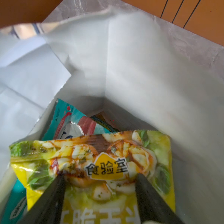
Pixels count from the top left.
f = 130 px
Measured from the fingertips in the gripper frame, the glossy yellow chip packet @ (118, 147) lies 1.5 cm right, 2.1 cm up and 1.0 cm forward.
